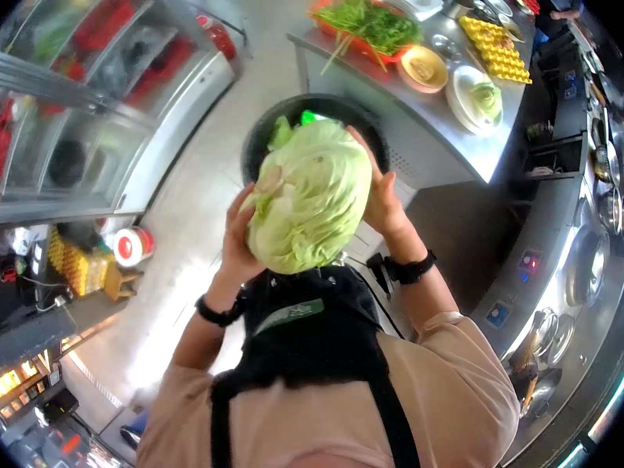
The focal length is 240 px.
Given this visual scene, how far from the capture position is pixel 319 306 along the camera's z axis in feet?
1.303

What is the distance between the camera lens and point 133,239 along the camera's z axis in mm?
1200

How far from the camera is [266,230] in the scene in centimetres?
26.3

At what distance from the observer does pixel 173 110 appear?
103.9cm

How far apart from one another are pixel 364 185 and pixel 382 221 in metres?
0.087

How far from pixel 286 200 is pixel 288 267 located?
7.3 cm

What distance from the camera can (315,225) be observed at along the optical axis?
0.761ft

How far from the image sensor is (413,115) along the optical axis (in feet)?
2.040

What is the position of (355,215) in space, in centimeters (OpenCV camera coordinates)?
(4.4, -1.8, 23.7)

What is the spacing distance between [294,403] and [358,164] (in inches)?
9.85

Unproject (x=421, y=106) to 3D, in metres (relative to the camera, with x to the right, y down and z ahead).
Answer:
(0.331, -0.381, 0.592)

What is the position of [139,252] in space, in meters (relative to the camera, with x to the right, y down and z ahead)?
(-1.045, 0.114, 1.176)

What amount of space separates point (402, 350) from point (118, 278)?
1808 mm

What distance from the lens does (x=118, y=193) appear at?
100.2 centimetres

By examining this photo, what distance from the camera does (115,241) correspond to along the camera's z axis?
3.911ft

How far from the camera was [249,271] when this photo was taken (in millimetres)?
348
